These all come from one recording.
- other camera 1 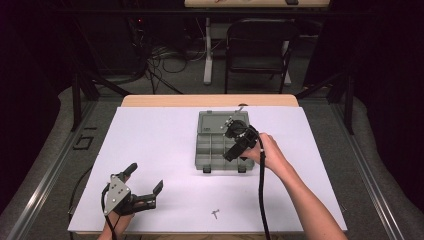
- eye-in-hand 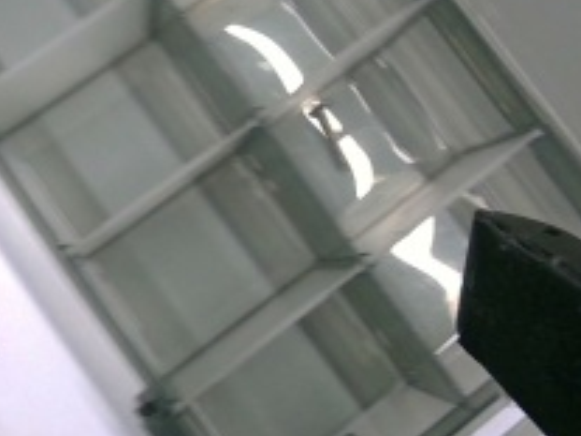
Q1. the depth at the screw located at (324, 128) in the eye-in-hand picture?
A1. 21.0 cm

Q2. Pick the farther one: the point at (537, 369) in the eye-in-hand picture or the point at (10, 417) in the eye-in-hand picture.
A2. The point at (10, 417) in the eye-in-hand picture

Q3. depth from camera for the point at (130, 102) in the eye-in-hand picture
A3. 19.6 cm

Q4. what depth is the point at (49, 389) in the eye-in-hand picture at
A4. 18.3 cm

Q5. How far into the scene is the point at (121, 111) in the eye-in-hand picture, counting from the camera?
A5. 19.5 cm

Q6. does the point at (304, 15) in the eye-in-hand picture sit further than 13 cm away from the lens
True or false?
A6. True

